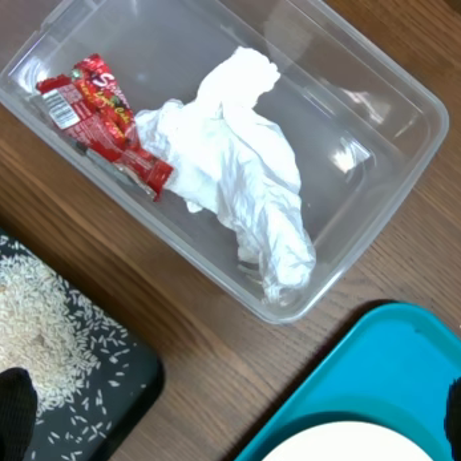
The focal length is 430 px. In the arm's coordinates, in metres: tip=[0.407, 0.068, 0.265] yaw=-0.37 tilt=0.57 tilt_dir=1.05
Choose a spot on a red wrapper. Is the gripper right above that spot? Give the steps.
Red wrapper: pixel (84, 98)
Where the gripper would land: (209, 315)
Error right in the picture ≈ -0.106 m
Error up in the picture ≈ 0.174 m
Picture right, in the arm's axes = (cos(yaw), sin(yaw)) = (cos(-0.37), sin(-0.37)) = (0.932, -0.362)
Picture up, in the arm's axes = (-sin(yaw), cos(yaw)) = (0.362, 0.932)
Move = error right × picture right + error up × picture up = -0.106 × (0.932, -0.362) + 0.174 × (0.362, 0.932) = (-0.036, 0.201) m
Target = tip + move = (0.407, 0.068) + (-0.036, 0.201) = (0.371, 0.269) m
Length of the move = √((-0.036)² + 0.201²) = 0.204 m
Lined up (within 0.02 m)? 0.204 ≥ 0.02, so no
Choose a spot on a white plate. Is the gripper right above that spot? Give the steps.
White plate: pixel (340, 449)
Where the gripper would land: (209, 315)
Error right in the picture ≈ 0.111 m
Error up in the picture ≈ -0.110 m
Picture right, in the arm's axes = (cos(yaw), sin(yaw)) = (cos(-0.37), sin(-0.37)) = (0.932, -0.362)
Picture up, in the arm's axes = (-sin(yaw), cos(yaw)) = (0.362, 0.932)
Move = error right × picture right + error up × picture up = 0.111 × (0.932, -0.362) + (-0.110) × (0.362, 0.932) = (0.064, -0.143) m
Target = tip + move = (0.407, 0.068) + (0.064, -0.143) = (0.471, -0.075) m
Length of the move = √(0.064² + (-0.143)²) = 0.157 m
Lined up (within 0.02 m)? 0.157 ≥ 0.02, so no
